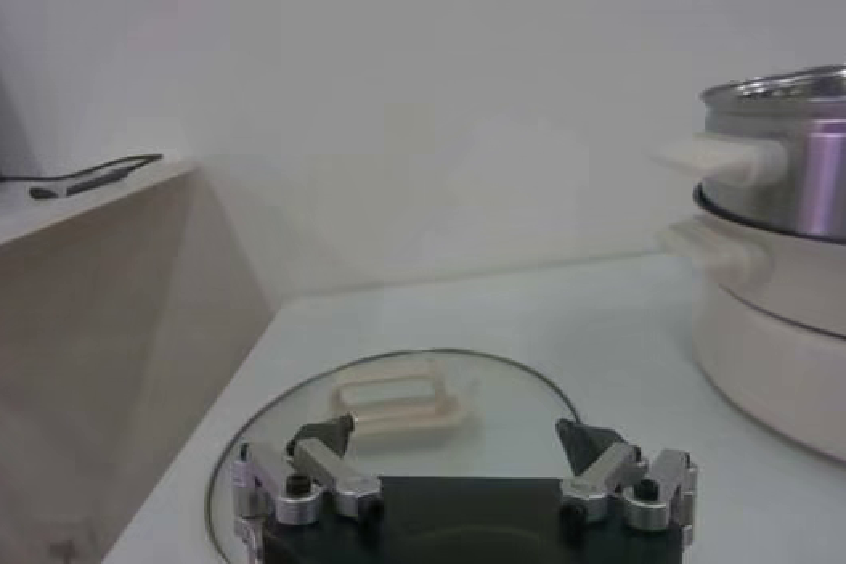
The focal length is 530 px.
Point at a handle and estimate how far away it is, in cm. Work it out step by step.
Location: (744, 163)
Edge pixels: (655, 153), (785, 167)
Apparent size = √((785 − 655)² + (167 − 153)²) = 131 px
Physical size ≈ 7.7 cm
Distance = focal length × physical size ÷ apparent size = 530 × 7.7 ÷ 131 = 31.2 cm
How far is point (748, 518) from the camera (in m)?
0.302
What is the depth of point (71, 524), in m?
0.926
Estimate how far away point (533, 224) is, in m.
0.690
